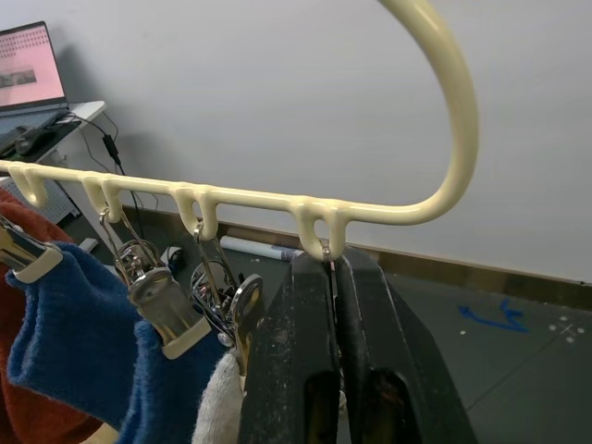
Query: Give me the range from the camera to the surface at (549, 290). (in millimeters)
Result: ~878 millimeters
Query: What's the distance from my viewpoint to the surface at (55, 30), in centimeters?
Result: ~101.9 centimeters
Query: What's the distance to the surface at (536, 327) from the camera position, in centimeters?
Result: ~87.3 centimeters
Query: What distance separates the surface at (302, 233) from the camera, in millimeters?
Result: ~88 millimeters
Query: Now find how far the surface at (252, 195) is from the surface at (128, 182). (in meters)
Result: ~0.039 meters
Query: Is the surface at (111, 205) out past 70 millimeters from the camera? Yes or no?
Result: yes
